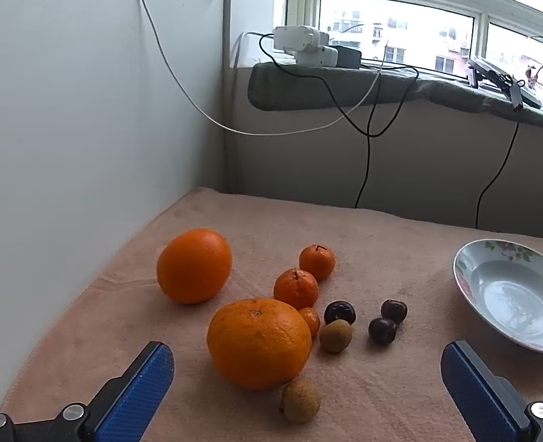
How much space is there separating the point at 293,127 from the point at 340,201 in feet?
0.532

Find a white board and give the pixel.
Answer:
(29, 140)

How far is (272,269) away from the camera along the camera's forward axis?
13.20 inches

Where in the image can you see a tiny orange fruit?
(309, 319)

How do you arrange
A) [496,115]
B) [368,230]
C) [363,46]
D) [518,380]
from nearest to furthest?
[518,380]
[368,230]
[496,115]
[363,46]

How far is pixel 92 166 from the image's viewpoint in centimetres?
29.0

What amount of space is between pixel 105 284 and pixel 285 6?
1164 millimetres

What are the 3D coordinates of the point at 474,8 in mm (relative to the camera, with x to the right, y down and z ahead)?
(748, -865, 846)

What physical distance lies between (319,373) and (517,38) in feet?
4.847

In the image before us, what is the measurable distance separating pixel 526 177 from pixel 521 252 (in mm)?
264

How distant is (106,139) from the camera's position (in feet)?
0.993

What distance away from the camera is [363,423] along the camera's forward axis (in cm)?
17.8

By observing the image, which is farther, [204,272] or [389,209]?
[389,209]

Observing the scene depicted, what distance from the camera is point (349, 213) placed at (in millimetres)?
437

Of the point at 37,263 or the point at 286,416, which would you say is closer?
the point at 286,416

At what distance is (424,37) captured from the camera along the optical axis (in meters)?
1.042

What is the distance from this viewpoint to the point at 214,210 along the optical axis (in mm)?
449

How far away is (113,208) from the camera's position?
0.334 m

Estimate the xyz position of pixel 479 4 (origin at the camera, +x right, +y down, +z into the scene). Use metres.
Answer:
(0.763, -0.884, 0.830)
